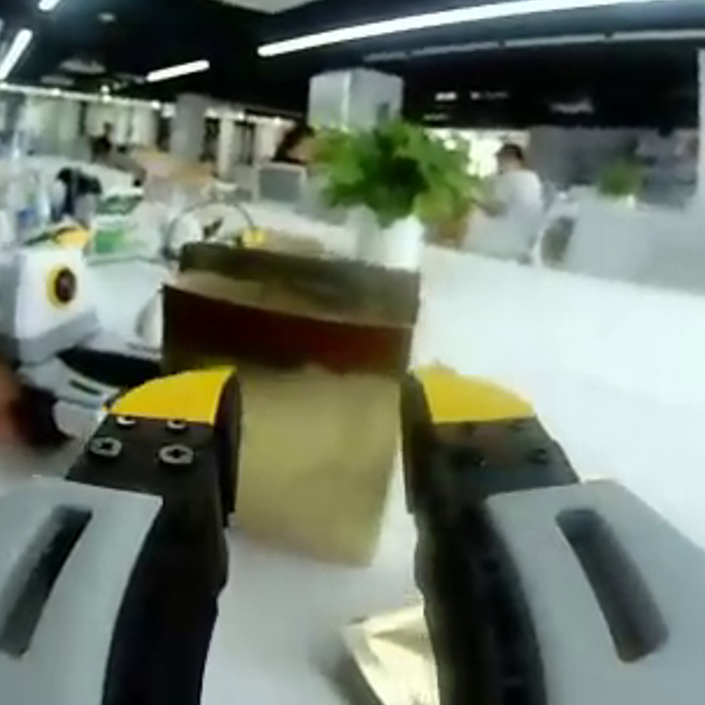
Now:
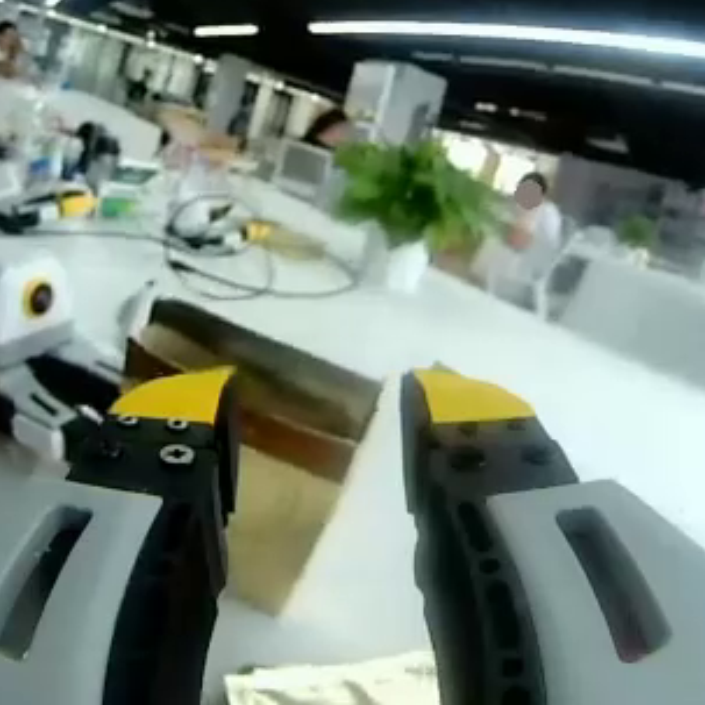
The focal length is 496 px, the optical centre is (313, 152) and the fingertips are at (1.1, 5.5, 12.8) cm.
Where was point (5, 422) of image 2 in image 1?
[45, 416]
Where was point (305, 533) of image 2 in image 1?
[372, 479]
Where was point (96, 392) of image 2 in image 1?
[135, 371]
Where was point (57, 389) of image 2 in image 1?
[94, 374]
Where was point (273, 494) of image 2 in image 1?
[335, 436]
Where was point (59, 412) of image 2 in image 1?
[101, 392]
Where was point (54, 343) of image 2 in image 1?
[82, 335]
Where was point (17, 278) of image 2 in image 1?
[39, 264]
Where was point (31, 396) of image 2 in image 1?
[70, 383]
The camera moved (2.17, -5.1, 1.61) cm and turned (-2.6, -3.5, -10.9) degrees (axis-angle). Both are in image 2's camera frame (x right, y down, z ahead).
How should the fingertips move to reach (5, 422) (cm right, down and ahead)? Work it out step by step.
Match in image 1: (45, 416)
Lens distortion: too large to triangulate
Estimated depth ≈ 23.3 cm
Right of the camera ≈ -19.5 cm
Down from the camera ≈ 17.1 cm
From the fingertips = (right, down, depth) − fingertips = (-19.5, 17.1, 23.3) − (1.1, 5.5, 12.8) = (-20.6, 11.6, 10.5) cm
Would the fingertips close on that exact spot? no
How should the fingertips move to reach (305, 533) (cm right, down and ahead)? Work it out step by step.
Match in image 1: (372, 479)
Lens distortion: too large to triangulate
Estimated depth ≈ 18.9 cm
Right of the camera ≈ -0.4 cm
Down from the camera ≈ 18.7 cm
From the fingertips = (right, down, depth) − fingertips = (-0.4, 18.7, 18.9) − (1.1, 5.5, 12.8) = (-1.5, 13.2, 6.1) cm
Would the fingertips close on that exact spot? no
